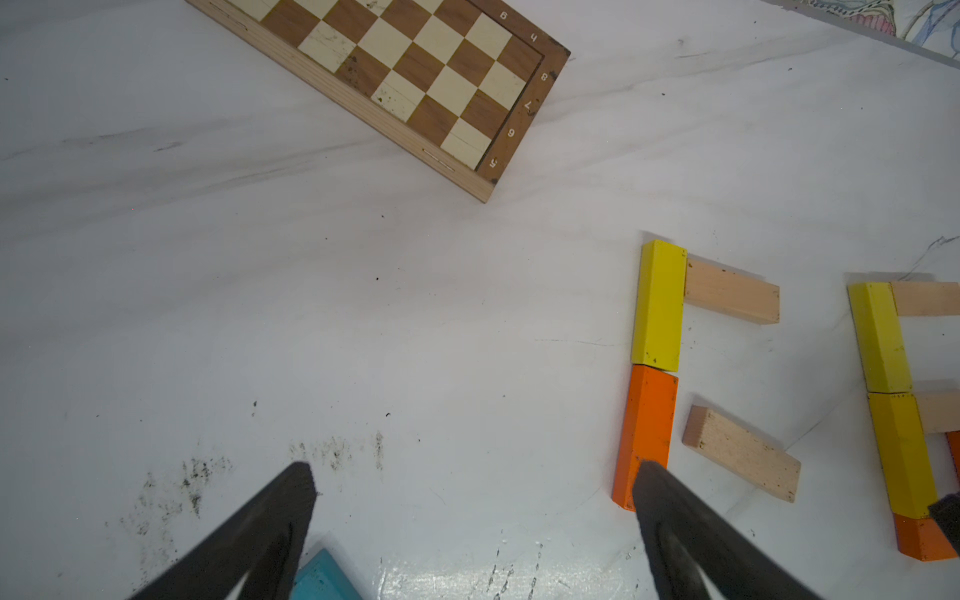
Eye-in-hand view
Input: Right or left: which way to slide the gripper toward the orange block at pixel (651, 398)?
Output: right
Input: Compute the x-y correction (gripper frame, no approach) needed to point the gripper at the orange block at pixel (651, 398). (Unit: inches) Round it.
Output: right by 5 in; down by 3 in
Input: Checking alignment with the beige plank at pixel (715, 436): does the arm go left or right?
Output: right
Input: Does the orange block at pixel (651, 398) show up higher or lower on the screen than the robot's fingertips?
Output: higher
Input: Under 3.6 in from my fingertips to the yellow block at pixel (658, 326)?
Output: no
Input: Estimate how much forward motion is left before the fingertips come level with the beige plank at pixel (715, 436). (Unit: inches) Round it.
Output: around 4 in
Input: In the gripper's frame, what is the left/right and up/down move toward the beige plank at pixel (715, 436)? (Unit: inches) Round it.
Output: right by 7 in; down by 4 in
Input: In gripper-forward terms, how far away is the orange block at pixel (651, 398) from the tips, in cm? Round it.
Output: around 11 cm
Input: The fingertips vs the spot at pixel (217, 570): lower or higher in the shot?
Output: higher
